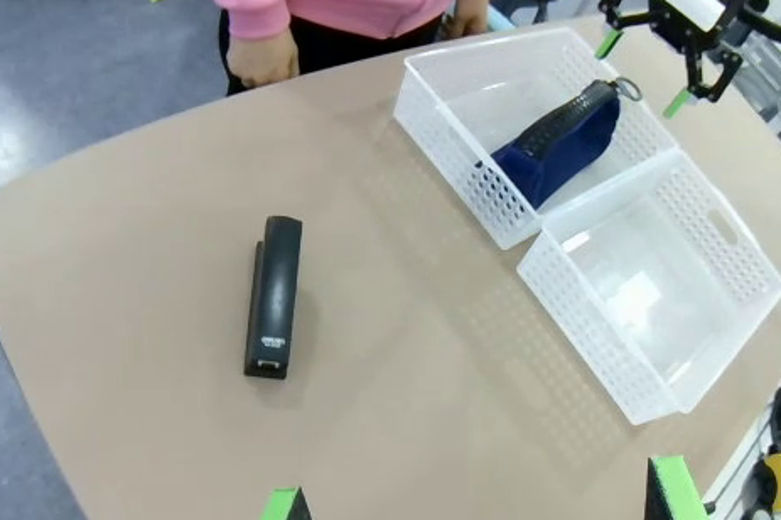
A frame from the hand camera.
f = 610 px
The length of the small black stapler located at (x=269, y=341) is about five inches.
